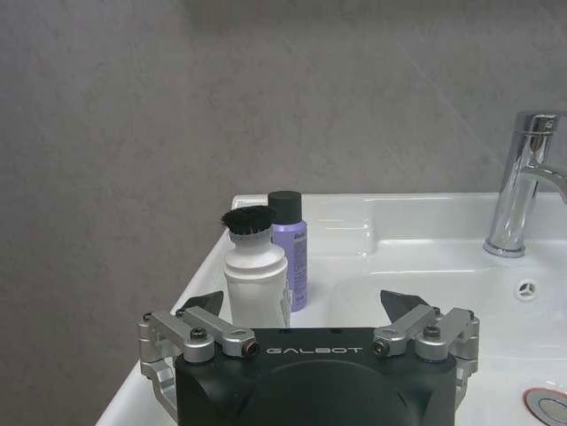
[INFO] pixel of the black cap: (285, 208)
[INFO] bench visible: NO.
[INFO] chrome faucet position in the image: (523, 187)
